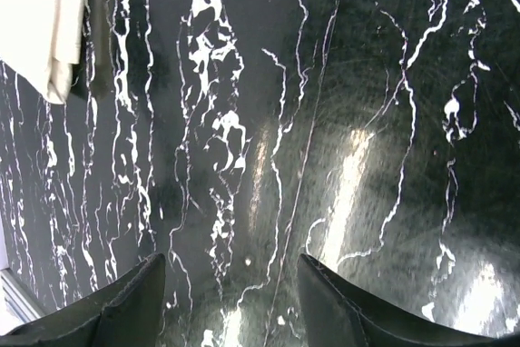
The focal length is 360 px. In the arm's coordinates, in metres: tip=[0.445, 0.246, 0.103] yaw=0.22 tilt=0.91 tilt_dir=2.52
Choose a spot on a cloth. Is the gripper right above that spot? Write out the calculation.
Cloth: pixel (32, 29)
Spot straight below the gripper: (328, 220)
Offset right in the picture ≈ -0.306 m
Offset up in the picture ≈ 0.152 m
Picture right, in the arm's axes = (cos(yaw), sin(yaw)) = (cos(0.22), sin(0.22)) = (0.976, 0.218)
Picture up, in the arm's axes = (-sin(yaw), cos(yaw)) = (-0.218, 0.976)
Move = offset right × picture right + offset up × picture up = -0.306 × (0.976, 0.218) + 0.152 × (-0.218, 0.976) = (-0.332, 0.082) m
Goal = tip + move = (0.445, 0.246) + (-0.332, 0.082) = (0.113, 0.328) m
Length of the move = √((-0.332)² + 0.082²) = 0.342 m
Lined up (within 0.02 m)? 0.342 ≥ 0.02, so no
